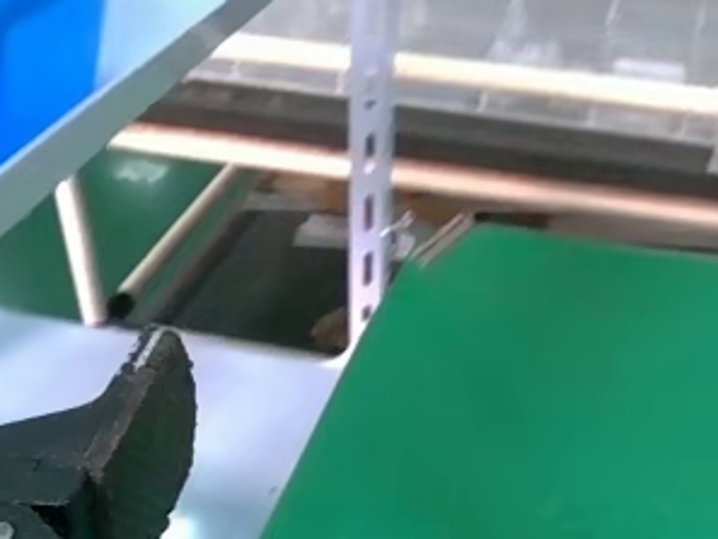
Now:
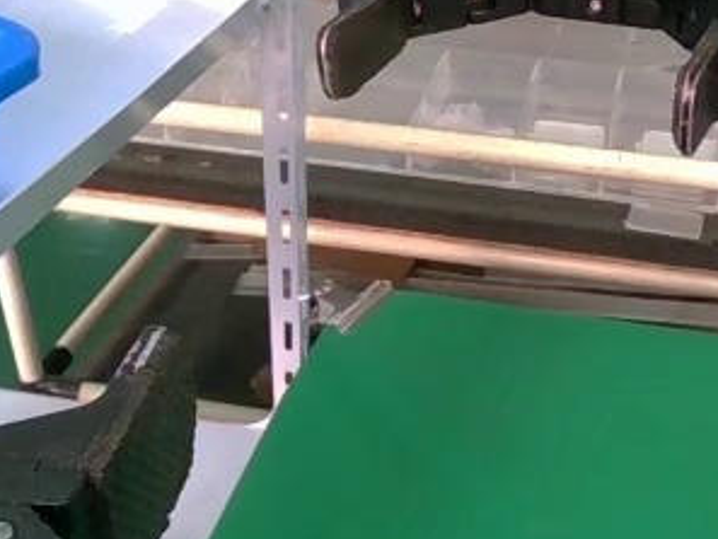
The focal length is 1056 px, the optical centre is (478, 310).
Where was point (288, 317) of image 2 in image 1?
[368, 250]
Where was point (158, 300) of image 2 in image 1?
[217, 250]
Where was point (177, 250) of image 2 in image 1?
[237, 199]
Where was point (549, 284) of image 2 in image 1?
[626, 229]
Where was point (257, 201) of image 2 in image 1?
[335, 132]
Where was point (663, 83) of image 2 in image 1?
out of view
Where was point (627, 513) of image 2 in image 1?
out of view
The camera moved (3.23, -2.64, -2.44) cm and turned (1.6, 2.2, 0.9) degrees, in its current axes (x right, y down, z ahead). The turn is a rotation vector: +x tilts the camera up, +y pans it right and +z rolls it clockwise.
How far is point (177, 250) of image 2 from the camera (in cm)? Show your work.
Match in image 1: (237, 199)
Lens distortion: small
With the camera's turn undone = (237, 199) rotated by (-1.6, -2.2, -0.9) degrees = (193, 232)
Parallax in y = 232 − 250 = -18 px
Pixels from centre = 232 − 310 = -78 px
Depth = (focal length × move down − pixels from centre × move ahead) ÷ parallax = (1056 × (-2.64) − (-78) × (-2.44)) ÷ (-18) = (-2787.84 − 190.32) ÷ (-18) = -2978.16 ÷ (-18) = 165.5 cm
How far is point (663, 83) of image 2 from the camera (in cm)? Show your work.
Match in image 1: out of view, so can't triangulate
Depth ≈ 121.7 cm
